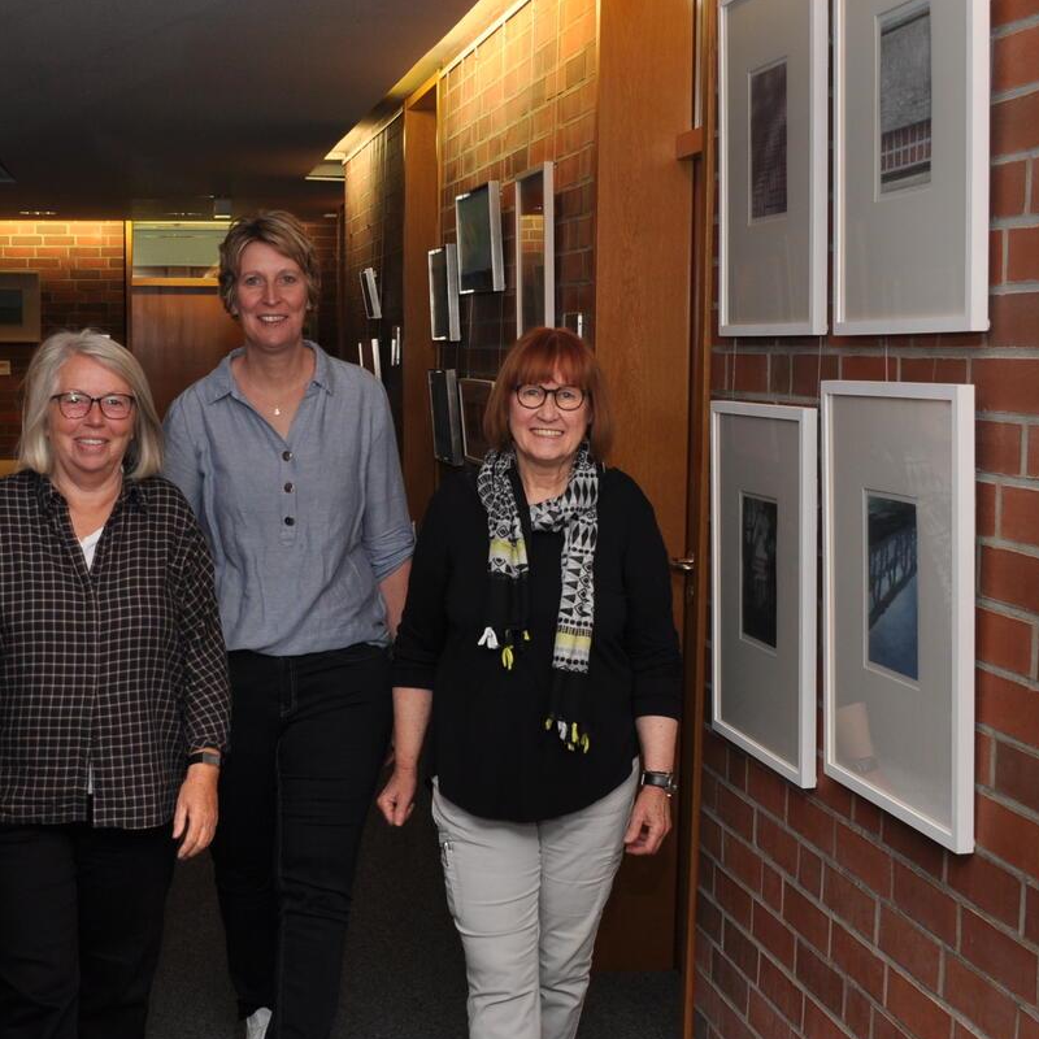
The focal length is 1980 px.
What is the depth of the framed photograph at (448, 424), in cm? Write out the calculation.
Edges: (443, 369), (453, 467)
True size ~ 39.1 cm
Size in the image = sqrt((453 - 443)**2 + (467 - 369)**2) = 99 px
Depth = focal length * true size / size in the image = 1980 * 39.1 / 99 = 782.0 cm
